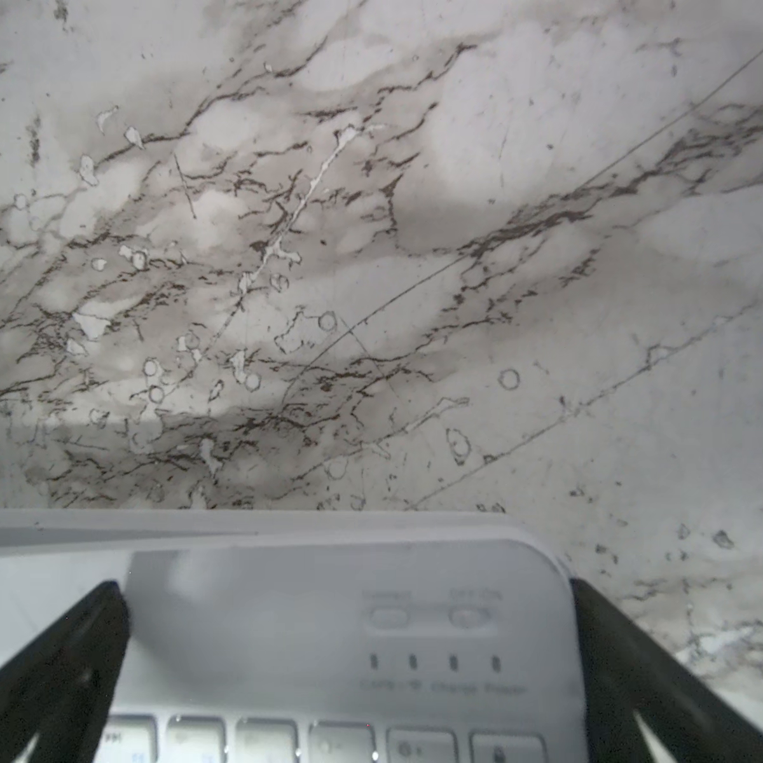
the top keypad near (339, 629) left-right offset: left by 0.1 cm
